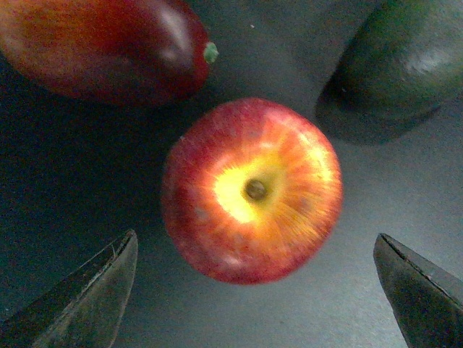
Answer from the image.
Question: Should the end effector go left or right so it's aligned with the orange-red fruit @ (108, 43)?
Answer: left

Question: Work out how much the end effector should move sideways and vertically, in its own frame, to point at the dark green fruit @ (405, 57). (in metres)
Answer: 0.064 m to the right, then 0.053 m up

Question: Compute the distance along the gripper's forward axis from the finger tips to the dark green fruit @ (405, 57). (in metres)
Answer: 0.053 m

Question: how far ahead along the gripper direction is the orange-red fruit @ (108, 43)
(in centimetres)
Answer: 5.1 cm

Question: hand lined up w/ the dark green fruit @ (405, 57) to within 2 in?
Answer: no

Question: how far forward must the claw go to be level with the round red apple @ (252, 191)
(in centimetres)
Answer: 1.4 cm

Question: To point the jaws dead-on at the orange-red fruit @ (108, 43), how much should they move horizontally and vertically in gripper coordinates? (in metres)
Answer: 0.058 m to the left, then 0.059 m up

